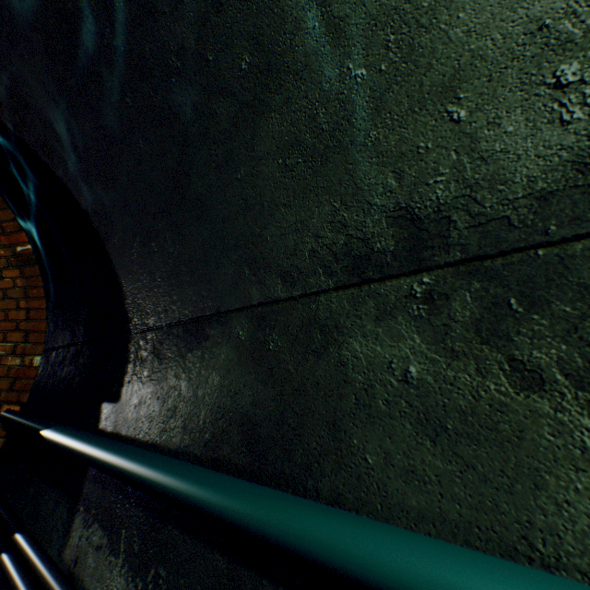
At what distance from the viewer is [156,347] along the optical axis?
1544mm

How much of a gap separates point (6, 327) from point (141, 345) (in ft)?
7.15

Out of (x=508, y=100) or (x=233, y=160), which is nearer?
(x=508, y=100)

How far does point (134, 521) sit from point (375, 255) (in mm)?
1385

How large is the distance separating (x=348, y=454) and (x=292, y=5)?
55.3 inches

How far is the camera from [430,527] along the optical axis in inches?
23.5

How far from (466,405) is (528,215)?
1.42ft

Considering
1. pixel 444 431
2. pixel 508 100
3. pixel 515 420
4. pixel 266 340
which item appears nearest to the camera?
pixel 515 420

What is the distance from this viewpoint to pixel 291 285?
3.40 feet

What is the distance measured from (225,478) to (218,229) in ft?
3.18

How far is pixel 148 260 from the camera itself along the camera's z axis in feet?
5.65

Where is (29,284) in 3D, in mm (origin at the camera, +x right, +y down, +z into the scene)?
(-2660, -106, 2961)

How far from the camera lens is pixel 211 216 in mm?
1362

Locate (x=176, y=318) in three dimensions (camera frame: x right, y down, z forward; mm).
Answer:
(-594, 118, 1479)

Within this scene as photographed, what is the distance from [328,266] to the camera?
3.13 ft

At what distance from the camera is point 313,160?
101 cm

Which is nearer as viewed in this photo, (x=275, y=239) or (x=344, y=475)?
(x=344, y=475)

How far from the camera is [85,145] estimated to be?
1913mm

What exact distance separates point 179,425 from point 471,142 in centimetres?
139

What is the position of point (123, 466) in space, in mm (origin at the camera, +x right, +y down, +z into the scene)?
(-654, 654, 1122)

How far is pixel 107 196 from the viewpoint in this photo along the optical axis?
6.40 feet

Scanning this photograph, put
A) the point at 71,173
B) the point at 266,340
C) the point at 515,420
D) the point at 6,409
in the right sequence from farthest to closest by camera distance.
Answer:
the point at 6,409 > the point at 71,173 > the point at 266,340 > the point at 515,420

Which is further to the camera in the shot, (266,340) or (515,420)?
(266,340)
